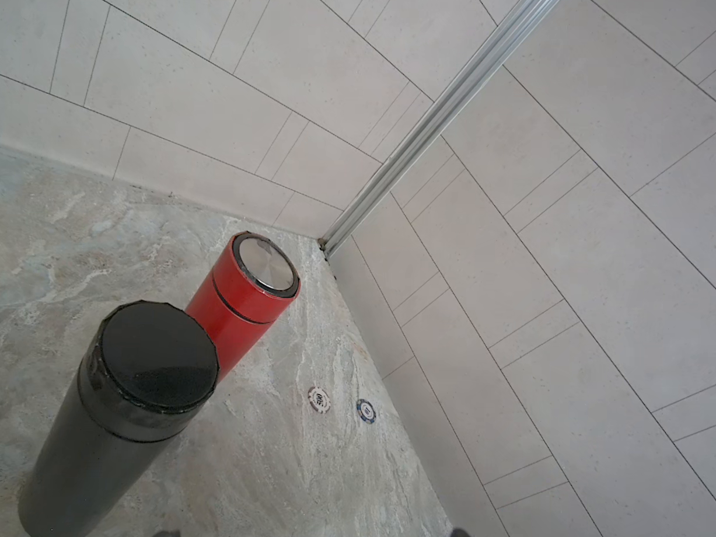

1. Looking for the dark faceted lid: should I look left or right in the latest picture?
left
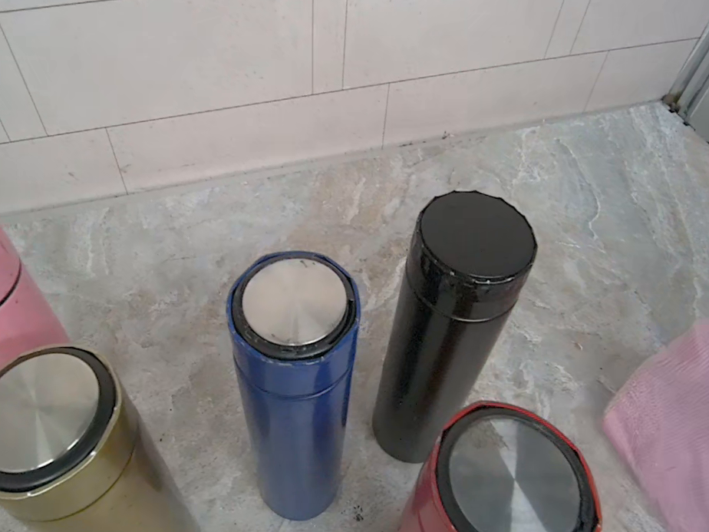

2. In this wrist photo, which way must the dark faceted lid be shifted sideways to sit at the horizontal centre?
left
